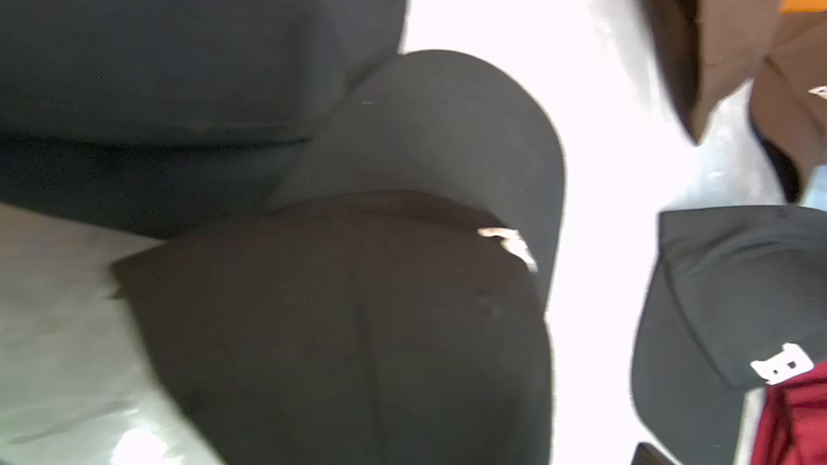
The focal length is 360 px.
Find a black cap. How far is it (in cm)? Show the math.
Position in the image: (768, 286)
Endpoints: (639, 415), (815, 210)
Size in pixels = √((815 - 639)² + (415 - 210)²) = 270 px
True size ≈ 20.5 cm
Depth = focal length × true size / size in pixels = 360 × 20.5 / 270 = 27.3 cm
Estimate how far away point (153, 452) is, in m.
0.14
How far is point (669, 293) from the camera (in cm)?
30.4
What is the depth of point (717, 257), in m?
0.29
